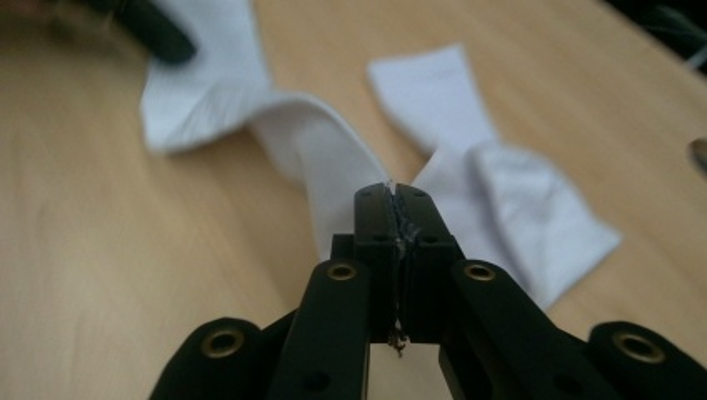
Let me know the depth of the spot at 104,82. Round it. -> ~21 cm
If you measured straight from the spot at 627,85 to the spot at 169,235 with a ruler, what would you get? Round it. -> ~34 cm
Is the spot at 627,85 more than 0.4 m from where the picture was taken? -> No
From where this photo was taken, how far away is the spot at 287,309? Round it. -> ~16 cm
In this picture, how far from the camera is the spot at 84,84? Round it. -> ~21 cm
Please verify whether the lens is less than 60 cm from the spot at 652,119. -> Yes
